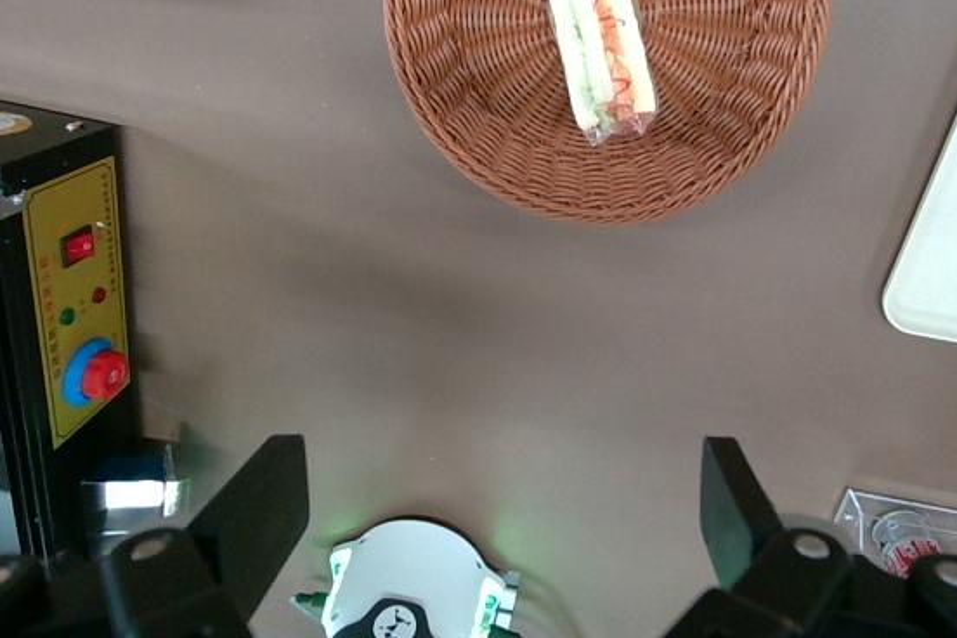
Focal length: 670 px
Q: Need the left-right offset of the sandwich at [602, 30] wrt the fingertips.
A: 4.0 cm right.
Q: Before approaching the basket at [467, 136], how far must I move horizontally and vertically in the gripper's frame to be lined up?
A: 5.5 cm left / 6.5 cm up.
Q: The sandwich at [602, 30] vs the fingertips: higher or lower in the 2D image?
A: Higher.
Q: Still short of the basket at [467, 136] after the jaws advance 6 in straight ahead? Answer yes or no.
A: Yes.
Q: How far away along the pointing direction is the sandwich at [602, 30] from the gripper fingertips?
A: Around 27.6 cm.
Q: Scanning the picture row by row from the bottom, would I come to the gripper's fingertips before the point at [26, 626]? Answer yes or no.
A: No.
